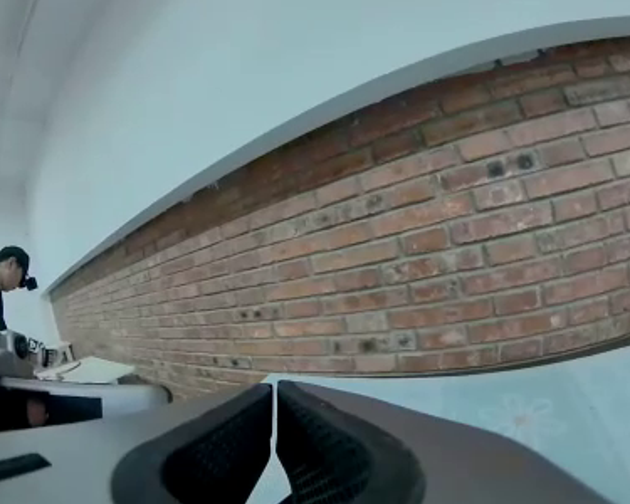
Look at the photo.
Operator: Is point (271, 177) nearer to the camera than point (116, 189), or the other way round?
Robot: Point (271, 177)
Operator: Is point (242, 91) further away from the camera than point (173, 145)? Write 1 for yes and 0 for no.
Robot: 0
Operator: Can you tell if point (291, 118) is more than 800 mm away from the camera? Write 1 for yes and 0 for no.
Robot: 0
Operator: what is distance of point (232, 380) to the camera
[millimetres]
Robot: 867 mm
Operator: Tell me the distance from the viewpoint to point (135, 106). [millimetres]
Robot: 777 mm
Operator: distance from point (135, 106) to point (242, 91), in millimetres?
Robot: 585 mm
